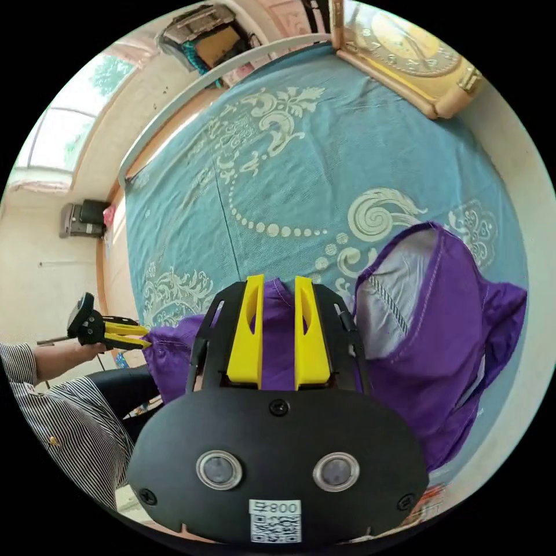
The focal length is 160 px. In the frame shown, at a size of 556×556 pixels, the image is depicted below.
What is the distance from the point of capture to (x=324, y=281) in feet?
0.586

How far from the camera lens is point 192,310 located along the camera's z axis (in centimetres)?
25.2

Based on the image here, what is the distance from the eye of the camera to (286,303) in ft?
0.629

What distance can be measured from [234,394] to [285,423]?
0.064ft

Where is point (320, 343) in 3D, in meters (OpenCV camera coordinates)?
(0.019, 0.029, 0.074)

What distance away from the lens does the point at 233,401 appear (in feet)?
0.148

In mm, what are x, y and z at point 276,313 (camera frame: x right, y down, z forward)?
(-6, 36, 195)

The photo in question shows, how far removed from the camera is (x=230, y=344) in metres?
0.071

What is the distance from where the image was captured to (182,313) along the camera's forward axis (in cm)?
26.1

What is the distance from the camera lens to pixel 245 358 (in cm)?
6.6

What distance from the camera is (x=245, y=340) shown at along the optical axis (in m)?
0.074

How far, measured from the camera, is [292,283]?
0.632 feet

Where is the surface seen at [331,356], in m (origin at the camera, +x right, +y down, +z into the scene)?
(0.023, 0.033, 0.068)

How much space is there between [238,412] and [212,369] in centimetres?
2.4

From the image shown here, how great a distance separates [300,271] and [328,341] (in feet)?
0.395

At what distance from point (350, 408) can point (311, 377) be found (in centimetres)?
2.1
